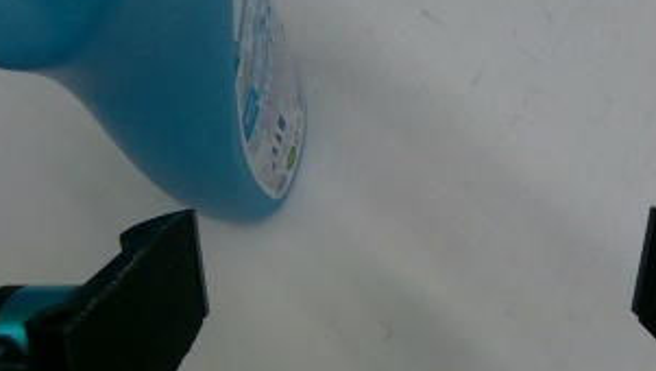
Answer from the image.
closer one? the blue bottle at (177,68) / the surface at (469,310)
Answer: the blue bottle at (177,68)
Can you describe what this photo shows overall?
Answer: A blue plastic bottle with a printed label rests on a plain, pale surface with a few small marks on it. Dark gripper fingers come into view at the lower left and at the right edge. Much of the surface between them is empty.
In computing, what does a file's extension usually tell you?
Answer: It usually indicates the file's format, which helps the computer choose a program to open it.
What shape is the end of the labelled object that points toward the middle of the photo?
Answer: It is rounded, with smoothly curved edges.
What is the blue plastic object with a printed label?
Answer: A bottle
